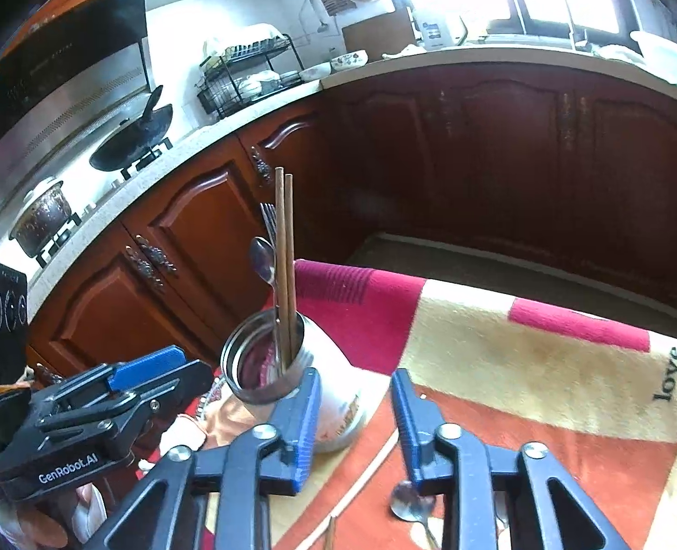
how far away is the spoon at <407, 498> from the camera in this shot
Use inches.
Looks like 7.3in.
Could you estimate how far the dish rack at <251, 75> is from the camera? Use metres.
Roughly 1.023m.
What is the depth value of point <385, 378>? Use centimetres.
I'd say 28.7cm.
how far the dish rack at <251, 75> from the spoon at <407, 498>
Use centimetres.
Around 145.6cm, point to point.
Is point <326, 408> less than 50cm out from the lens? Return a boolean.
True
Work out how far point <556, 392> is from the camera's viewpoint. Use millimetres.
187mm from the camera.
